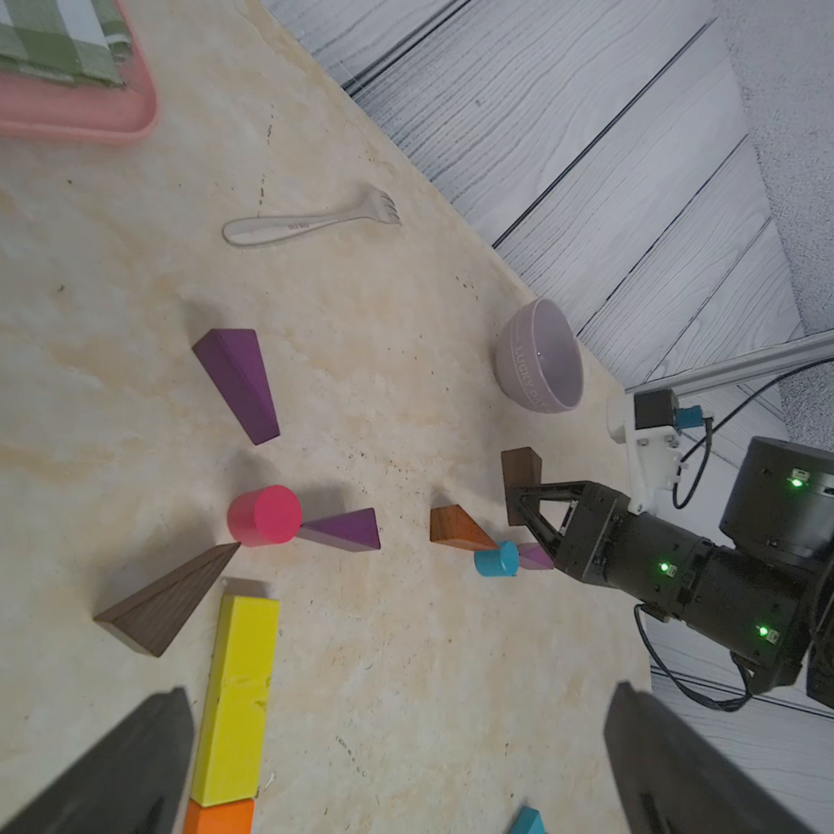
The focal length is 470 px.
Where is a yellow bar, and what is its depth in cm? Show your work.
Location: (229, 759)
Opposite edges: (206, 698), (266, 707)
Span in pixels = √((266 - 206)² + (707 - 698)²) = 61 px
Actual span ≈ 3.1 cm
Distance from the camera = focal length · actual span / span in pixels = 470 · 3.1 / 61 = 23.9 cm
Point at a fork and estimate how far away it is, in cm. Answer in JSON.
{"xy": [256, 230], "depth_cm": 31.3}
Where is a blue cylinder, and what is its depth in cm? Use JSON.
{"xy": [497, 563], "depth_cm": 39.8}
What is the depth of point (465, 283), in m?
0.502
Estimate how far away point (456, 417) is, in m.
0.443
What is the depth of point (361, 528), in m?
0.295
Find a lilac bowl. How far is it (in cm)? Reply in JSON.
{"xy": [539, 383], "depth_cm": 45.4}
